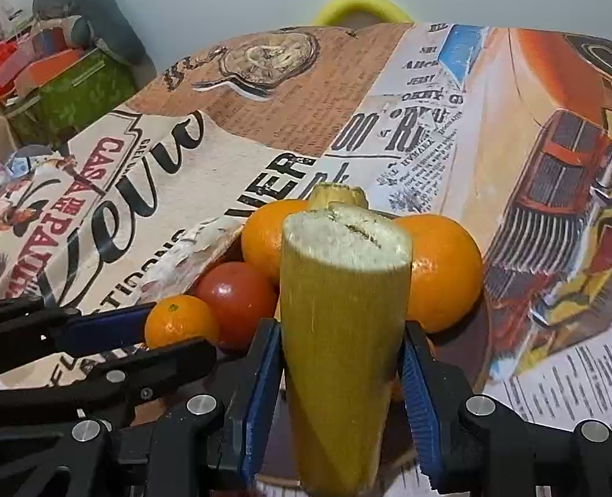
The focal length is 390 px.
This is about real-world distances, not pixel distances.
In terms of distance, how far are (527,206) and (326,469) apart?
22.3cm

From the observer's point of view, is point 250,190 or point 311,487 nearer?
point 311,487

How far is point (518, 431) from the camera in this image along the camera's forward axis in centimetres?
6.3

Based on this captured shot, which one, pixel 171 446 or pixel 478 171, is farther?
pixel 478 171

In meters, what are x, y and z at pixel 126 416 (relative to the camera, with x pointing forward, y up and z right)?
(0.105, -0.053, -0.057)

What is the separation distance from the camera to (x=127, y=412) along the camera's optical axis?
107mm

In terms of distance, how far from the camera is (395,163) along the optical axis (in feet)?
1.01

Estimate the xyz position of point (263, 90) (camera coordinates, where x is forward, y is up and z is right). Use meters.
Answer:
(0.426, 0.183, -0.051)

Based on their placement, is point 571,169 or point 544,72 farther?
point 544,72

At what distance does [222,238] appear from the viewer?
0.734 ft

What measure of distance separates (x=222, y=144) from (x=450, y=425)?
367mm

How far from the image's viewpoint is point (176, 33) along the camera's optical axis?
1.27 meters

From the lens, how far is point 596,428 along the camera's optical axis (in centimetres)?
5.8

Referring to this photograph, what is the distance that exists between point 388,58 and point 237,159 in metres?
0.22

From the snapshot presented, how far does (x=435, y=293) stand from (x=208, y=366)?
10.7 cm

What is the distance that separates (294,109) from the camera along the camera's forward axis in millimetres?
401

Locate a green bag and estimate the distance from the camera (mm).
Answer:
(58, 85), 1130 mm

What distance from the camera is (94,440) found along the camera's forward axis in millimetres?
65
